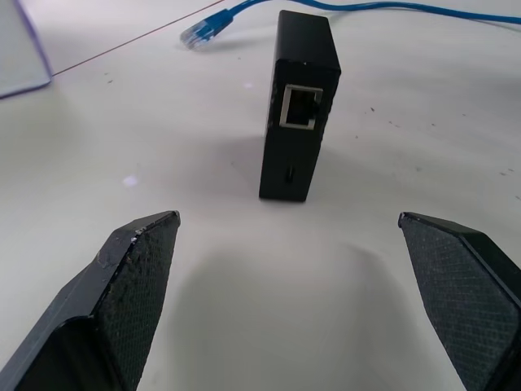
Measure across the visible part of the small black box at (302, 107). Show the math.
Physical size ≈ 2.0 cm
Edges: (269, 104), (329, 110)
Apparent size = √((329 − 269)² + (110 − 104)²) = 60 px
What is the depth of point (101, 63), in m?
0.203
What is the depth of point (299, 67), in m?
0.095
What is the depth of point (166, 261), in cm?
8.9
